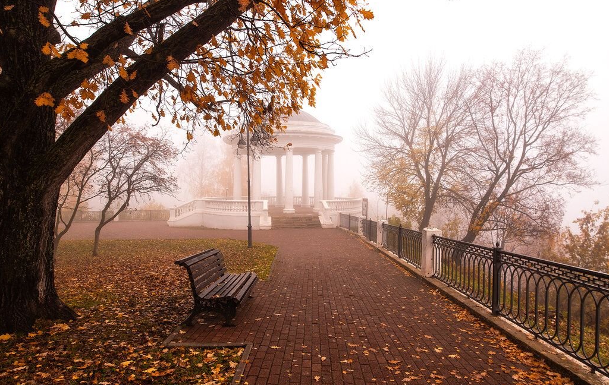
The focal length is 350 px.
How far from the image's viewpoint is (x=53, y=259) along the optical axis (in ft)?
16.1

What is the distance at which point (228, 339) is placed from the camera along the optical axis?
455 centimetres

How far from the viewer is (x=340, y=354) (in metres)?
4.16

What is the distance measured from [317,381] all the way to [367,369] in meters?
0.62

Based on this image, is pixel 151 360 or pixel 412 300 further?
pixel 412 300

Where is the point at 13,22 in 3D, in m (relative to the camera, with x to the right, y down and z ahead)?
(-3.84, -2.24, 4.50)

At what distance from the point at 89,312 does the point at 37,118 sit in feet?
9.81

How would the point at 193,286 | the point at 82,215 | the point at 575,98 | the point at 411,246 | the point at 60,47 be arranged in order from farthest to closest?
the point at 82,215 > the point at 575,98 > the point at 411,246 > the point at 60,47 > the point at 193,286

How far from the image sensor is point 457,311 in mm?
6064

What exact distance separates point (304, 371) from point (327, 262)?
694 centimetres

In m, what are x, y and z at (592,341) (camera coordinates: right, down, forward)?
(5.34, 2.78, 6.58)

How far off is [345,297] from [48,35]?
6.50 meters

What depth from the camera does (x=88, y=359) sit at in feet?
12.5

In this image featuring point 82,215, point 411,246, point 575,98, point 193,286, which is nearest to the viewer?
point 193,286

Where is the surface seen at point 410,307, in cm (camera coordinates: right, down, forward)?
(188, 204, 623)

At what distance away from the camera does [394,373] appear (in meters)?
3.75

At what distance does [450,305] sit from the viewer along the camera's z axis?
643 cm

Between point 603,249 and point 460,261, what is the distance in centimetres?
1594

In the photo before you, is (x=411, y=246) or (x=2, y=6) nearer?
(x=2, y=6)

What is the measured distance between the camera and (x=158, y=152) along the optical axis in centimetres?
1322

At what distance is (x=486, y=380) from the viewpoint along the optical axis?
12.0 feet

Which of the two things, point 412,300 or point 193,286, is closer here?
point 193,286

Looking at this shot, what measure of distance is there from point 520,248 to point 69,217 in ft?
139
